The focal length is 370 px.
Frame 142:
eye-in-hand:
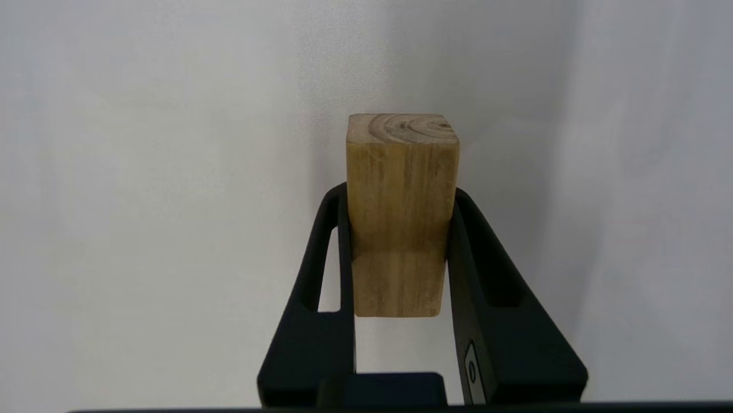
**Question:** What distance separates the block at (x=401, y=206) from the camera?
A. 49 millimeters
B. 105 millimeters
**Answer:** B

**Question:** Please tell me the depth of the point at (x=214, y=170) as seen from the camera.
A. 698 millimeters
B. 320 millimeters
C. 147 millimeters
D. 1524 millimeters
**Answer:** C

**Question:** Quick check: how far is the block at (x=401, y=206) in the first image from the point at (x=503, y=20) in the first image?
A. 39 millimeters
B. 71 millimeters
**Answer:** B

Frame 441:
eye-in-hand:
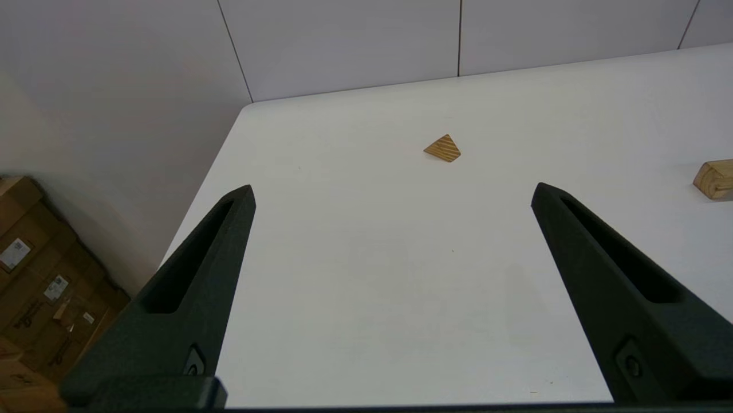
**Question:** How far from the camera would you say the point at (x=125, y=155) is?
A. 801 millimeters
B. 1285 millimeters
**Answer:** A

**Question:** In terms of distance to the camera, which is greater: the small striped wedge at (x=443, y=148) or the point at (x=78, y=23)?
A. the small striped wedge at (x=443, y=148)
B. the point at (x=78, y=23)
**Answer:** B

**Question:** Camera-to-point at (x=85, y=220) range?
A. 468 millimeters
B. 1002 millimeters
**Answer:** B

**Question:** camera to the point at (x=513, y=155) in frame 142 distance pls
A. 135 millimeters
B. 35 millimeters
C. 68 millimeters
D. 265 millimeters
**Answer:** A

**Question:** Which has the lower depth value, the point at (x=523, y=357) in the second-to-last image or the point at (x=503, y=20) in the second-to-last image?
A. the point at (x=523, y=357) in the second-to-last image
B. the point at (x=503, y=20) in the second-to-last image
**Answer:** A

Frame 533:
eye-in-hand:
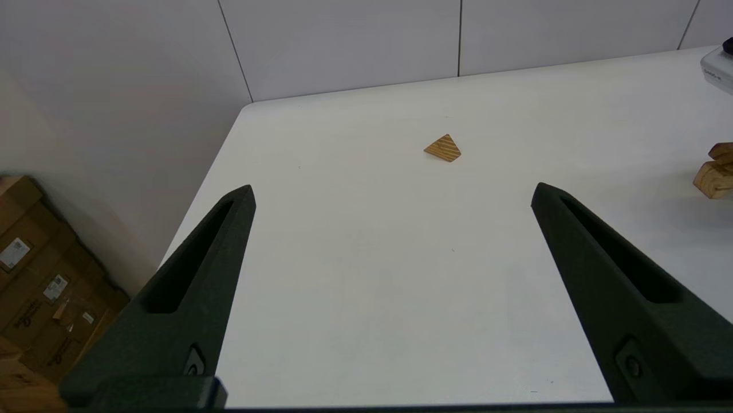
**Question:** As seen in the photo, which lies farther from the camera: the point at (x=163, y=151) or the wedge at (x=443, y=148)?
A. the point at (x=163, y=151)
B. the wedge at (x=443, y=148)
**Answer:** A

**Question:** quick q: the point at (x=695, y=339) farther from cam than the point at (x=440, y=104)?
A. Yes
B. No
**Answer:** B

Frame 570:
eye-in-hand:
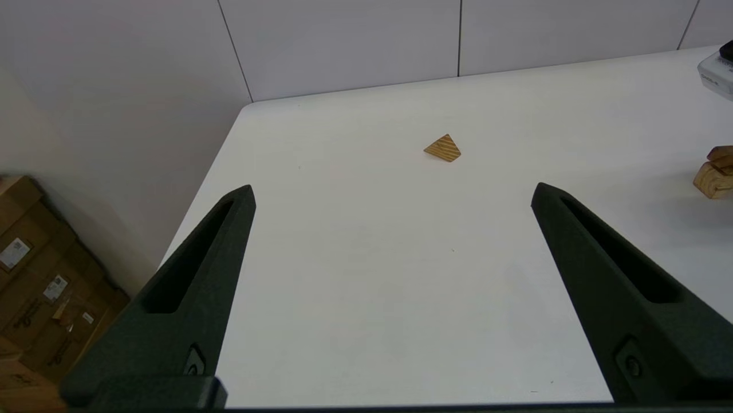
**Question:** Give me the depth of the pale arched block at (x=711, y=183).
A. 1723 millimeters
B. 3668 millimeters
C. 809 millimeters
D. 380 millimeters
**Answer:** D

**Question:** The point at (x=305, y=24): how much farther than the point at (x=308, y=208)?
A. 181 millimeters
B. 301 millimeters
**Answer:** A

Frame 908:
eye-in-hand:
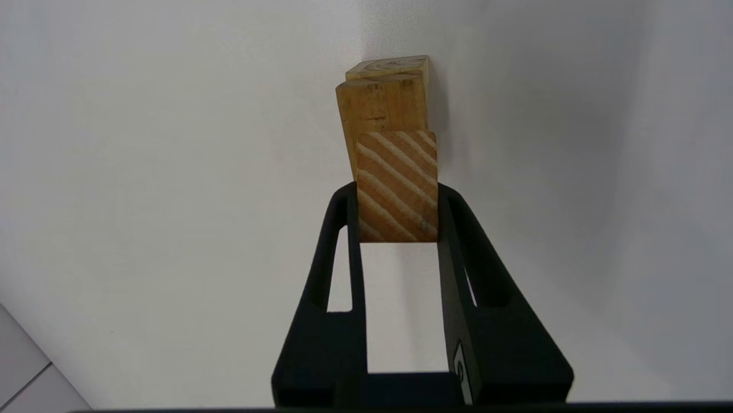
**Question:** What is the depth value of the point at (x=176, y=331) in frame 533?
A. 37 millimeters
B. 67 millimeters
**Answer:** B

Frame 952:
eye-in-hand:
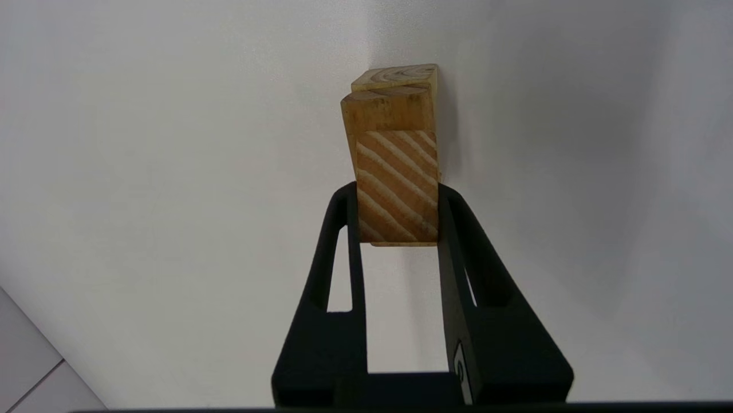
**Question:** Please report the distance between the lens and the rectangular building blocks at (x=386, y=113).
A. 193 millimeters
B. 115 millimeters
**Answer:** B

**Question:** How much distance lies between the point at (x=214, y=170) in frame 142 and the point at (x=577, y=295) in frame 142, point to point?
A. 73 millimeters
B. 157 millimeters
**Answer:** B

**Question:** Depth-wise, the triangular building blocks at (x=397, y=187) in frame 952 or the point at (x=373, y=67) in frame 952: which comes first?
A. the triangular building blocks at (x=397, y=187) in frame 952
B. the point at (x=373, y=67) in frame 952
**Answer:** A

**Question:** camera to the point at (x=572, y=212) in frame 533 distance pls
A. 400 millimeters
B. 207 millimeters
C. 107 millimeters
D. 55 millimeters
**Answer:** C

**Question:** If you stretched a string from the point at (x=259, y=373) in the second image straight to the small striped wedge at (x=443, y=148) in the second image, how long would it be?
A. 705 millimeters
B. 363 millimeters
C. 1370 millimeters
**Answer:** B

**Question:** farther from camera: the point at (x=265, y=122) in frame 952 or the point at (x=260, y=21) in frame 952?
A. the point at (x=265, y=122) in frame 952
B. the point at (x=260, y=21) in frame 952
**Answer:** A

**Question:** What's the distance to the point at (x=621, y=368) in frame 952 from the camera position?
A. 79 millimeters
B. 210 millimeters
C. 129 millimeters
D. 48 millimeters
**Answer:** B

